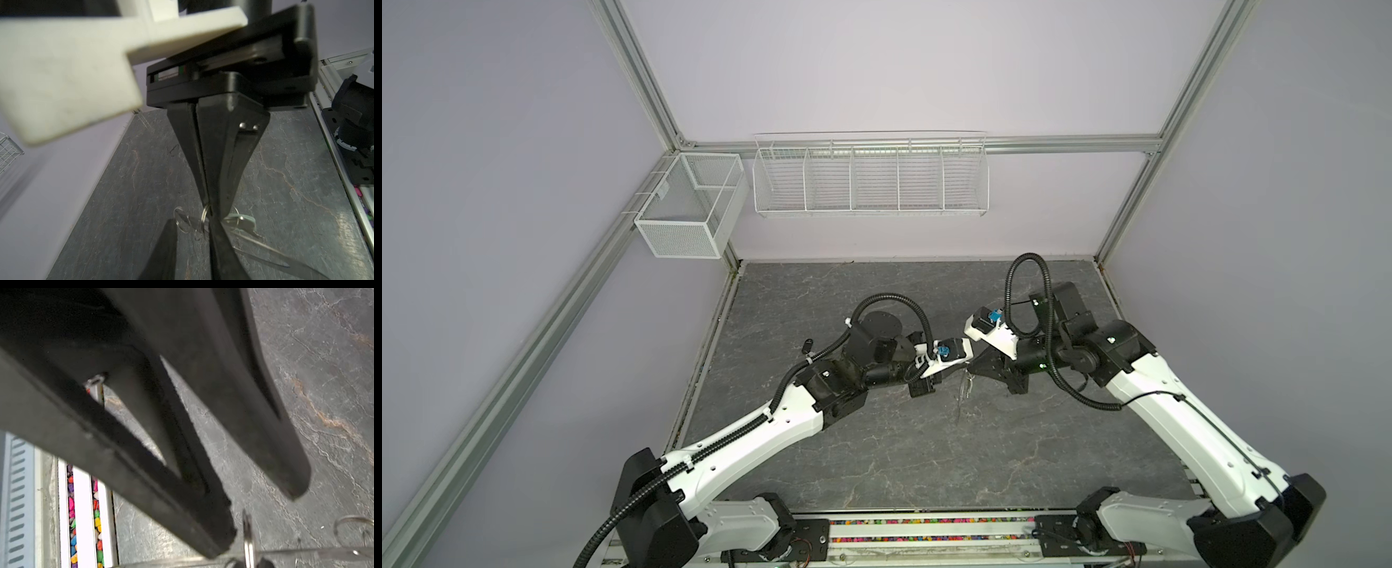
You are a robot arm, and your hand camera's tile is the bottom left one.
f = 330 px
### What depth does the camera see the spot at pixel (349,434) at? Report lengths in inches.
Close to 13.3 in.

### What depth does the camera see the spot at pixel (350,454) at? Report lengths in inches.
Close to 13.1 in.

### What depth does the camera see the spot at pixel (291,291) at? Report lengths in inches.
Close to 16.6 in.

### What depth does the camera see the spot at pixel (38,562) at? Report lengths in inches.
Close to 16.4 in.

